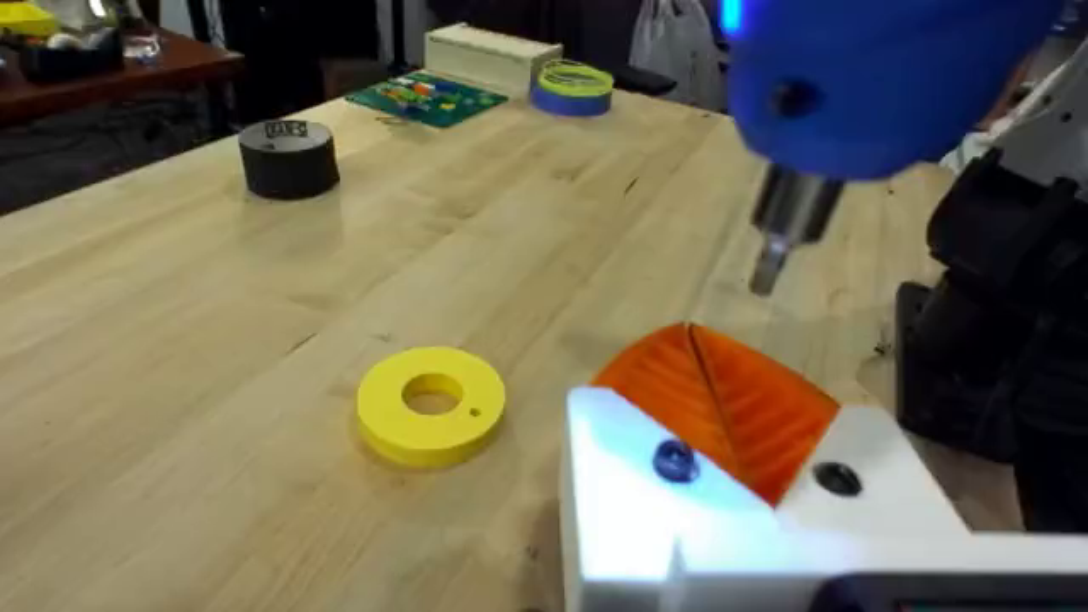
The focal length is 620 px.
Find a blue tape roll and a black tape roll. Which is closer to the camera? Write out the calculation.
Blue tape roll: at (553, 102), depth ≈ 84.5 cm
Black tape roll: at (289, 153), depth ≈ 55.7 cm
Comparison: 55.7 < 84.5
Closer to the camera: black tape roll
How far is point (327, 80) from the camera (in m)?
2.371
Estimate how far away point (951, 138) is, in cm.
8.0
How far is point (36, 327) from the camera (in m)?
0.407
